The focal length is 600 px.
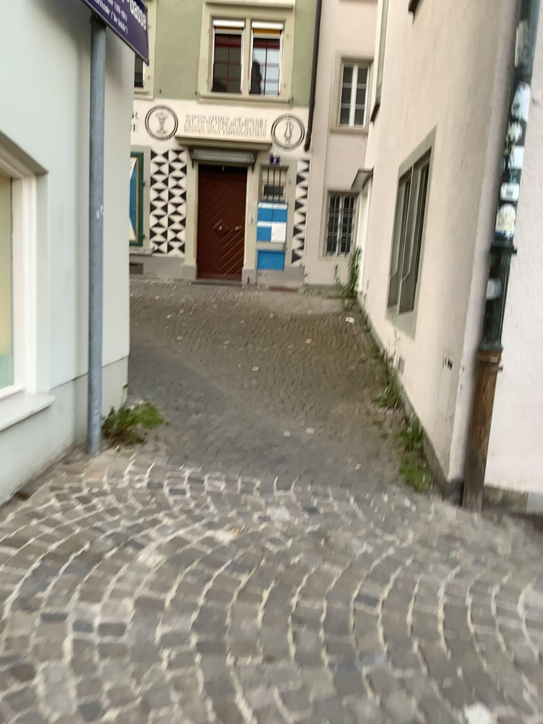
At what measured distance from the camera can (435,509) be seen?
338 centimetres

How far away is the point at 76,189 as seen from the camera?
326cm

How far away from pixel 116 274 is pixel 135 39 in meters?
1.40

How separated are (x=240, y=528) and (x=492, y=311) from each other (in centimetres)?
176

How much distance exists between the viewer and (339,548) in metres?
2.80

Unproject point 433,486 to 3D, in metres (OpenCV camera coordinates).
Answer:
(0.97, 0.77, 3.67)

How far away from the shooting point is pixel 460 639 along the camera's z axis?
7.34ft

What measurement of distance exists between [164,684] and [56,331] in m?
1.99

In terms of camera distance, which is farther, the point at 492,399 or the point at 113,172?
the point at 113,172

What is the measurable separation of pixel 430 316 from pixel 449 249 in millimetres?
580

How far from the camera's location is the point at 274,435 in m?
4.36

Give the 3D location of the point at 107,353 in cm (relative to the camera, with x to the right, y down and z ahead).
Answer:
(-109, -4, 397)

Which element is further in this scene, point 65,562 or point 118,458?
point 118,458

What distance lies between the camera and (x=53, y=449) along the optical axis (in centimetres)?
327

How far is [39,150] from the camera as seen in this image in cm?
292

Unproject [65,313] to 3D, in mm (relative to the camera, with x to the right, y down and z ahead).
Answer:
(-1140, -252, 3314)

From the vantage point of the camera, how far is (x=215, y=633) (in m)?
2.11

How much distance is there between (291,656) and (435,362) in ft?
7.68

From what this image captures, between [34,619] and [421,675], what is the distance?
4.35 feet

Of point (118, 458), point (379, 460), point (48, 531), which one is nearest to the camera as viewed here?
point (48, 531)

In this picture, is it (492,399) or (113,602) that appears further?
(492,399)

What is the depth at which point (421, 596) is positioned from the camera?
8.15 ft

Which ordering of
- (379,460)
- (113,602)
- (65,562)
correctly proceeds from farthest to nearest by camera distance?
(379,460) → (65,562) → (113,602)
